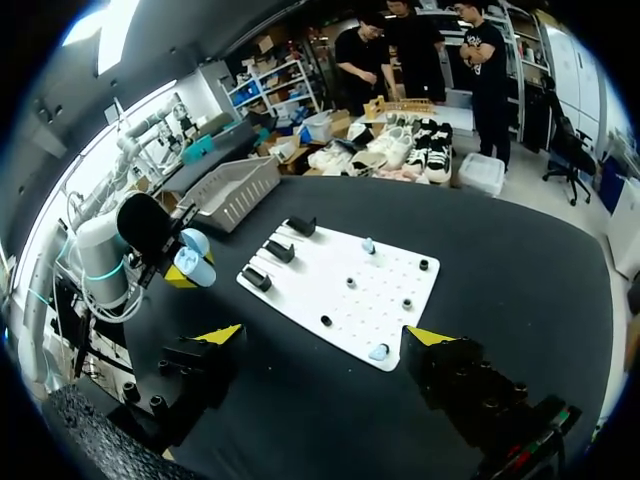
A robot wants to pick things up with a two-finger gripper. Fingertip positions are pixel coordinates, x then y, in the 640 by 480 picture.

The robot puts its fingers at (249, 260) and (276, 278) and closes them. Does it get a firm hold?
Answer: No

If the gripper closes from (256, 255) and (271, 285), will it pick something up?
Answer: No

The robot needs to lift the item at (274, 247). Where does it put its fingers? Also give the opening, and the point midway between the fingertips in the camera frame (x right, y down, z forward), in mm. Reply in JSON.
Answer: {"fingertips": [[265, 255], [299, 263]], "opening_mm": 77, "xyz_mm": [-71, 13, 343]}

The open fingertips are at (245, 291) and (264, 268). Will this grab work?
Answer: Yes

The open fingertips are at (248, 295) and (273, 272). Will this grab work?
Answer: Yes

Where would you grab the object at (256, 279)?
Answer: [[253, 293], [268, 273]]

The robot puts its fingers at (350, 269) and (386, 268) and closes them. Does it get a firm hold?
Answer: No

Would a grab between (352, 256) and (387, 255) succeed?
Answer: Yes

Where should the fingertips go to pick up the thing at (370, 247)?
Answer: [[357, 257], [381, 251]]

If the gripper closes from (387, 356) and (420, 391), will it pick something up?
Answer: No

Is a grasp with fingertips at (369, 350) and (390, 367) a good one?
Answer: Yes

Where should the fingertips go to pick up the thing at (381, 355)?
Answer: [[367, 342], [395, 372]]

